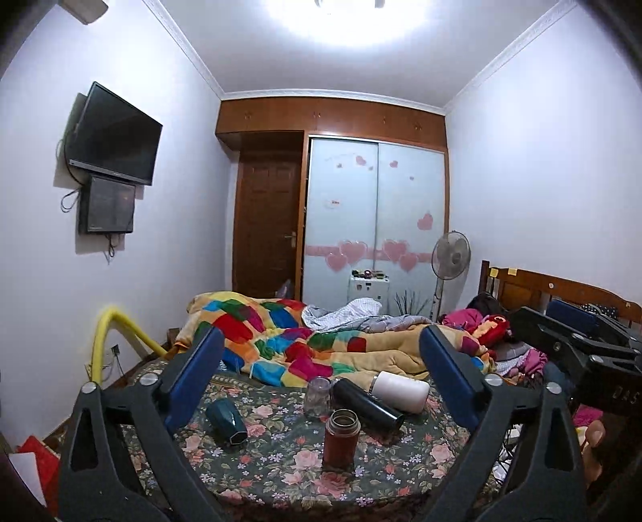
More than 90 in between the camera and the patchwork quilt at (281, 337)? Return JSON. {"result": false}
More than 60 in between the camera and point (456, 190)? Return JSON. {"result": true}
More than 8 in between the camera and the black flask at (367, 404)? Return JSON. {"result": true}
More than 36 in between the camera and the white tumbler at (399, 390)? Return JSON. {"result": false}
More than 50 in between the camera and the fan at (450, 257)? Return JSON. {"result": true}
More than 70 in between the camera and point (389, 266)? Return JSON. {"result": true}
